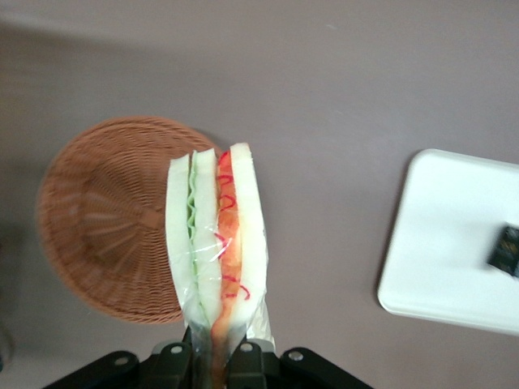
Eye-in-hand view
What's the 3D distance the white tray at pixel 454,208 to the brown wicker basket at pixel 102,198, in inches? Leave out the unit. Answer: 21.1
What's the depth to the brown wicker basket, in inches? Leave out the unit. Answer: 18.2
